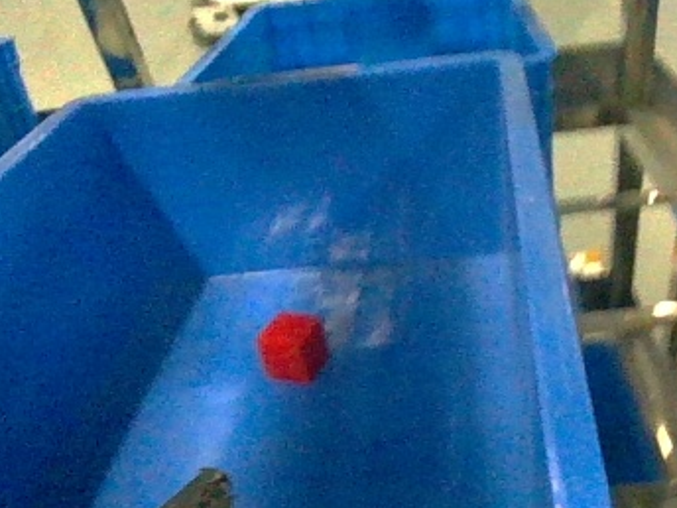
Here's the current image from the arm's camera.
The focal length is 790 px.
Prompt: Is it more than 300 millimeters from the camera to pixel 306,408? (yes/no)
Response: Yes.

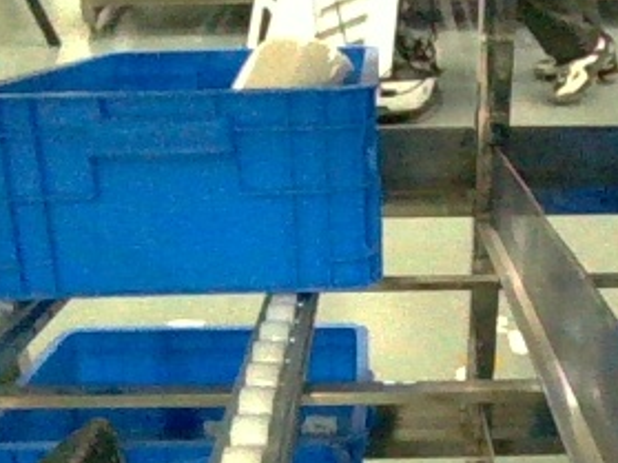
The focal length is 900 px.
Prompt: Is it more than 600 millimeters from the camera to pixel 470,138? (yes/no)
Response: Yes.

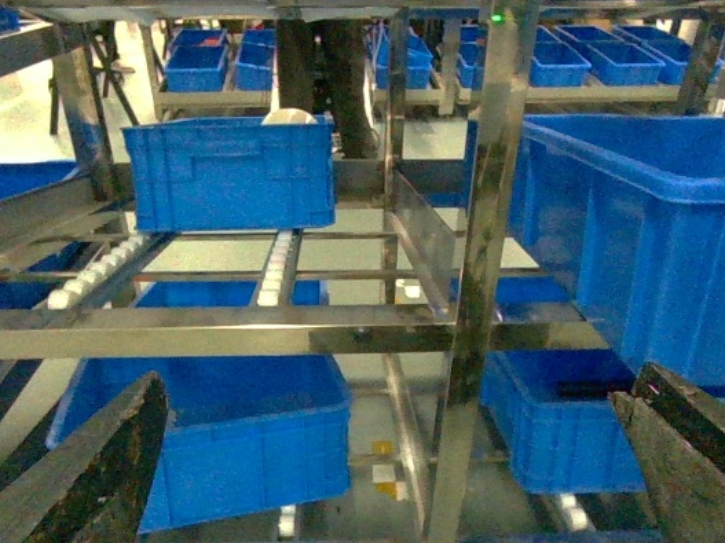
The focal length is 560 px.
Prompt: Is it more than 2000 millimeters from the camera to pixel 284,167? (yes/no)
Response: No.

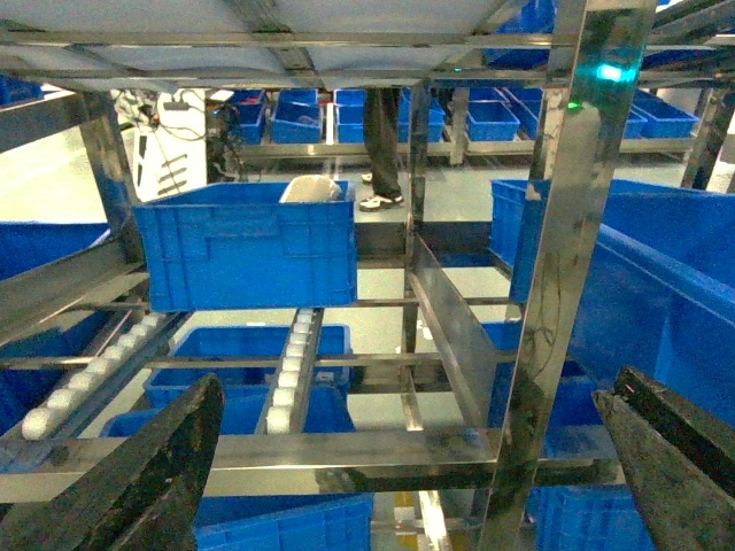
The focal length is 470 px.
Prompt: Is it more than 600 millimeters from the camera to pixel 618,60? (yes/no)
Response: No.

